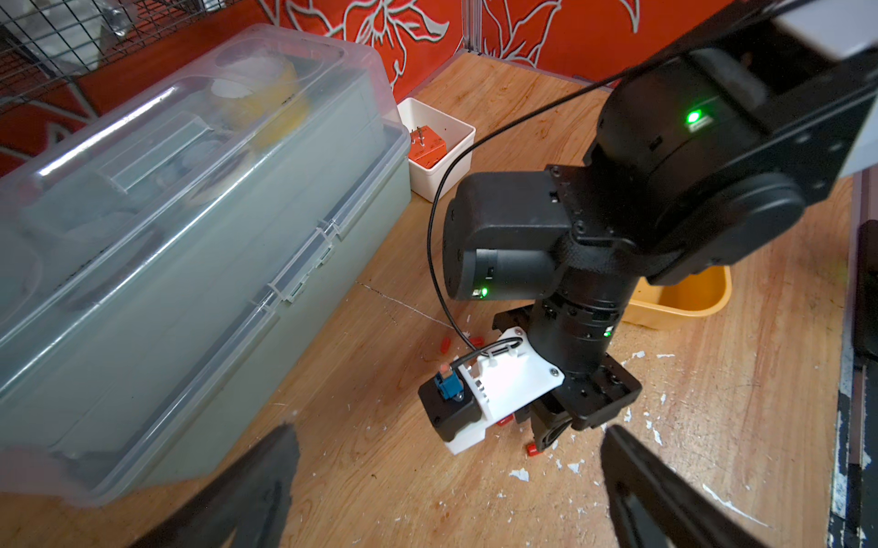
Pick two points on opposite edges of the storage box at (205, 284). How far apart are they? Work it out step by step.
Physical span ≈ 39.0 cm
Edges: (205, 55), (205, 473)
Apparent span = 473 − 55 = 418 px
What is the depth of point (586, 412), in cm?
20.9
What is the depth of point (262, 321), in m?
0.277
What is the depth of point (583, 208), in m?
0.157
